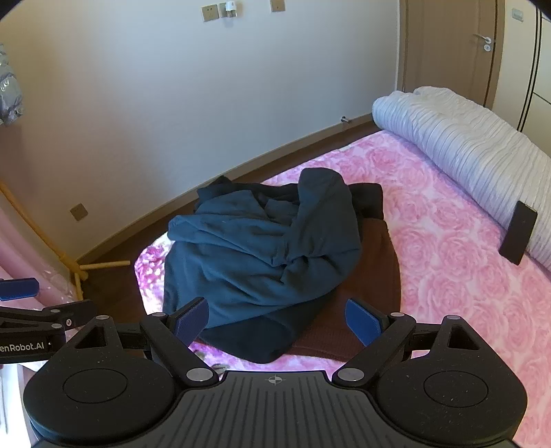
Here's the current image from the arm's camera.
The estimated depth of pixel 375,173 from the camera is 70.1 cm.
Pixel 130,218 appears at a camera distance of 140.9 cm.
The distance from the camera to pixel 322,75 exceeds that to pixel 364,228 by 103.6 cm.
